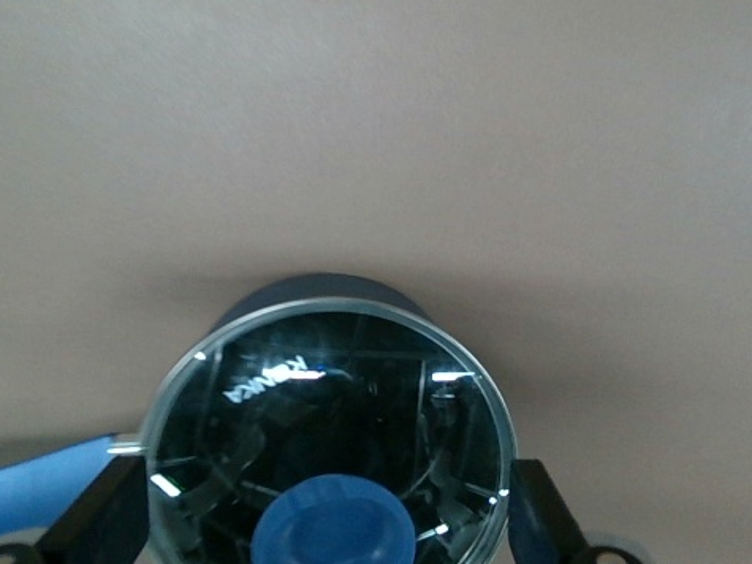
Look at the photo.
The blue knob at pixel (334, 548) appears at a camera distance of 23.6 centimetres.
Measured in the wrist cam image, the blue knob at pixel (334, 548)'s vertical distance from the end effector's aim line is 6.4 centimetres down.
